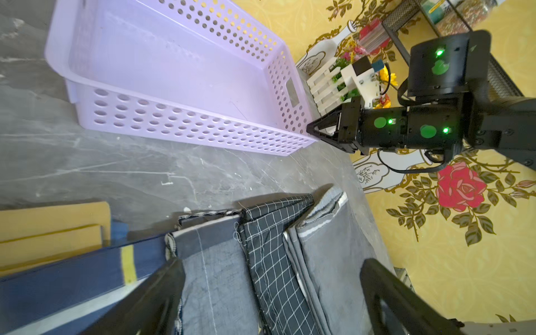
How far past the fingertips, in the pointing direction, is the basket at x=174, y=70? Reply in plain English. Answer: About 10.3 inches, forward only.
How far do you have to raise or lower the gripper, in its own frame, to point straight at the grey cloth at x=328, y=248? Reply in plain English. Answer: In the end effector's frame, the vertical correction needed to align with the grey cloth at x=328, y=248 is 8.3 inches down.
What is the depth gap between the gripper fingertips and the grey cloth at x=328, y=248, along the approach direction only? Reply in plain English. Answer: Roughly 7.4 inches.
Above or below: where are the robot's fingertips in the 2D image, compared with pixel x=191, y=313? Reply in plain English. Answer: The robot's fingertips appear above pixel x=191, y=313 in the 2D image.
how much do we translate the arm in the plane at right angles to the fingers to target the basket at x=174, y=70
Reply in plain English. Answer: Move 5.9 inches to the left and 3.0 inches up to align with the basket at x=174, y=70.
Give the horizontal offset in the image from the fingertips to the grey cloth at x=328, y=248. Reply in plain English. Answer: That's 4.5 inches to the right.
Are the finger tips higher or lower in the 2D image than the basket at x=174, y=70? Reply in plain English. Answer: The finger tips are lower in the 2D image.
